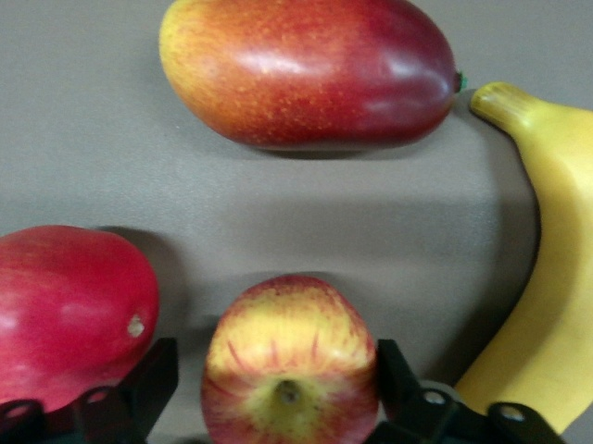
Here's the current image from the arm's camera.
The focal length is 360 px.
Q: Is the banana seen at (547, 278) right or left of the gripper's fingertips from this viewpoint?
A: right
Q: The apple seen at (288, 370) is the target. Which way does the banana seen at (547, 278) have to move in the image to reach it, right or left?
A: left
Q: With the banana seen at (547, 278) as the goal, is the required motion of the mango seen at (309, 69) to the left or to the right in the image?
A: right
